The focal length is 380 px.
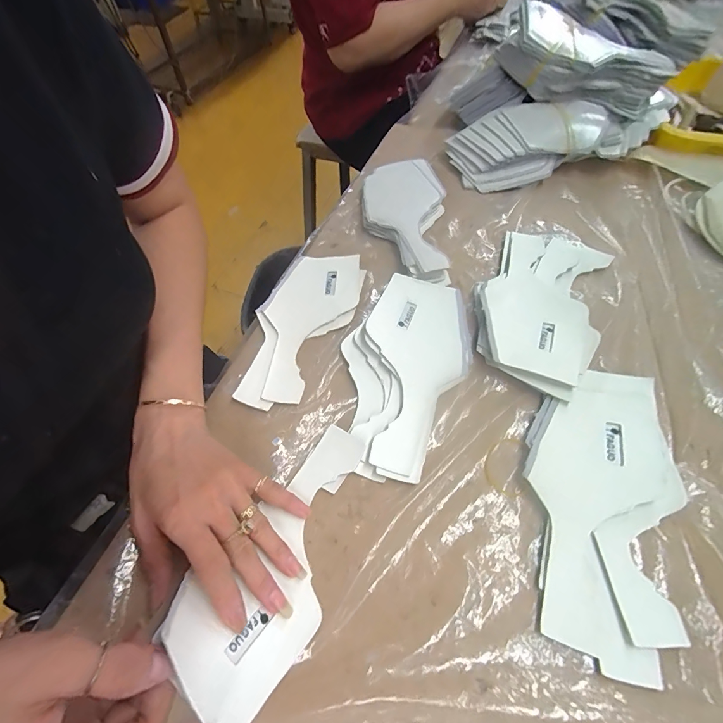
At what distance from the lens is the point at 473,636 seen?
0.792ft

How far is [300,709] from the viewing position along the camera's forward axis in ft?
0.742

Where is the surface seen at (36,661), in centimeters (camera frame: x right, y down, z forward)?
(-15.4, 14.2, 17.8)

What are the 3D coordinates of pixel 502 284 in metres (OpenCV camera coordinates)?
(0.146, -0.080, 0.389)

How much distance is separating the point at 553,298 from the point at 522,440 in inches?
6.00

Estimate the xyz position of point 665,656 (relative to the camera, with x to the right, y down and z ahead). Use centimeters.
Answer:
(18.8, 18.3, 23.3)

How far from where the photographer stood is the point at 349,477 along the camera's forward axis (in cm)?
30.5

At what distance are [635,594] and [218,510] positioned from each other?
0.284 meters

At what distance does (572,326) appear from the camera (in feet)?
1.136

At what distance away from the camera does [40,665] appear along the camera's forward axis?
17.7 cm

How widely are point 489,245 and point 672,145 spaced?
0.279 m

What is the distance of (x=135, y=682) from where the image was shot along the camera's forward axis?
188 mm

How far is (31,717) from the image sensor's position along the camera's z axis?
16.6cm

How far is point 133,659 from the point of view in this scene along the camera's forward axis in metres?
0.191

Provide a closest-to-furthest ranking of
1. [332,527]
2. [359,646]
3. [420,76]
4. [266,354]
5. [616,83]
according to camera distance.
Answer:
[359,646] < [332,527] < [266,354] < [616,83] < [420,76]

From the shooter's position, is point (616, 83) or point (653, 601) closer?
point (653, 601)

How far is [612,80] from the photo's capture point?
449 millimetres

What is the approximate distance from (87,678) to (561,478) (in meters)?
0.309

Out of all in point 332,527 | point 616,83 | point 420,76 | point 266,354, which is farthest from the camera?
point 420,76

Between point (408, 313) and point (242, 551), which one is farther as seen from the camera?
point (408, 313)

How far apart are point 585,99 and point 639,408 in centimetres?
40.2

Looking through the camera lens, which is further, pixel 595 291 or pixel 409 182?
pixel 409 182

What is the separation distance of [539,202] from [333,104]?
0.538 metres
